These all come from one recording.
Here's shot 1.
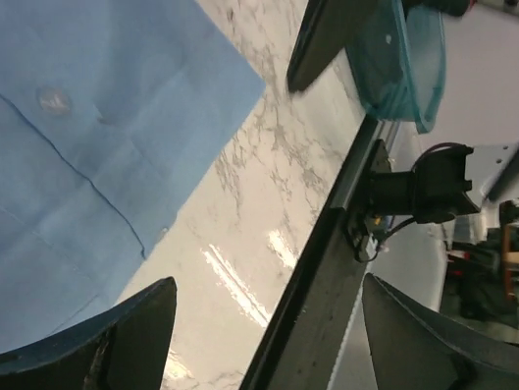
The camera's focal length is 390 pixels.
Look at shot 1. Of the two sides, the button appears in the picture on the left.
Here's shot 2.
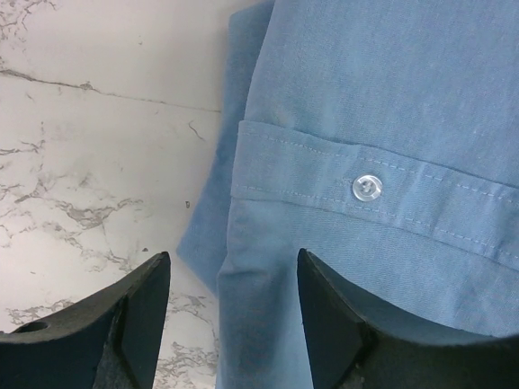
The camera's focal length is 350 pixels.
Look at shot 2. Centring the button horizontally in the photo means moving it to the left.
